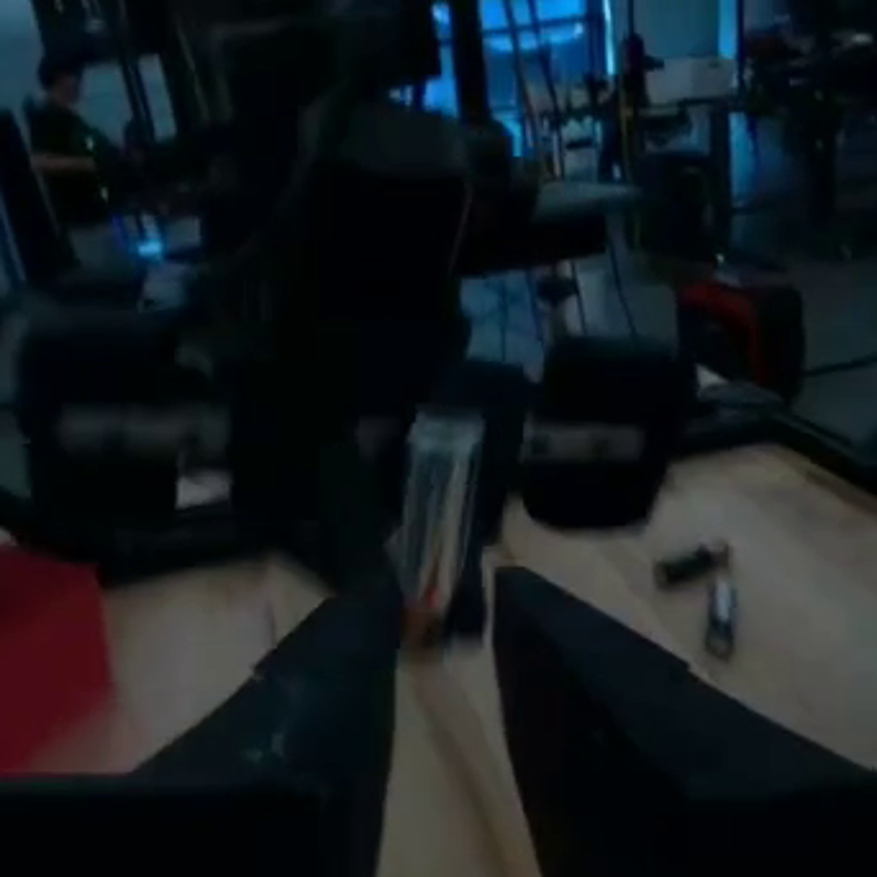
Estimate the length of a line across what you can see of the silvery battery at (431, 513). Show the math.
Physical size ≈ 1.3 cm
Edge pixels: (403, 510), (469, 518)
Apparent size = √((469 − 403)² + (518 − 510)²) = 66 px
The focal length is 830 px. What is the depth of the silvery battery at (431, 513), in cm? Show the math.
Distance from the camera = focal length × physical size ÷ apparent size = 830 × 1.3 ÷ 66 = 16.3 cm
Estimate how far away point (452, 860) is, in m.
0.33
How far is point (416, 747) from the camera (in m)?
0.39
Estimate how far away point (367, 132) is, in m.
0.22
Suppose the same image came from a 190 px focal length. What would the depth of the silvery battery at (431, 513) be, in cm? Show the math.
Distance from the camera = focal length × physical size ÷ apparent size = 190 × 1.3 ÷ 66 = 3.7 cm
